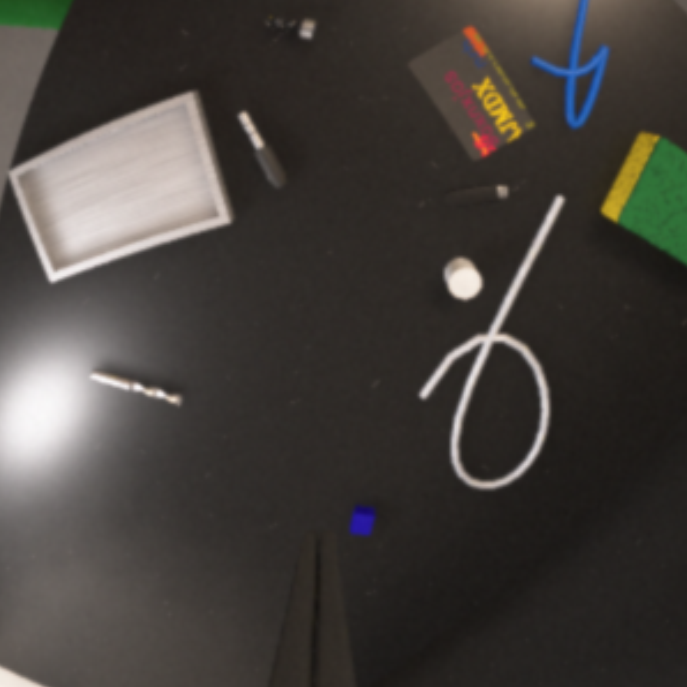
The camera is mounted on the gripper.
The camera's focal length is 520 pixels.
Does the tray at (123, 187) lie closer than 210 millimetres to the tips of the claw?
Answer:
No
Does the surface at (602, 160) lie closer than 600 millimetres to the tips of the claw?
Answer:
Yes
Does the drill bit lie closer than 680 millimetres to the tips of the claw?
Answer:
Yes
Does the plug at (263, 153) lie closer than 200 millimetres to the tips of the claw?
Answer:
No
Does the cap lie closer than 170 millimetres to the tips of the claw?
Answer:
No
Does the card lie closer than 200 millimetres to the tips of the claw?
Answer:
No
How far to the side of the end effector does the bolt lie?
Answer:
Left by 25 millimetres
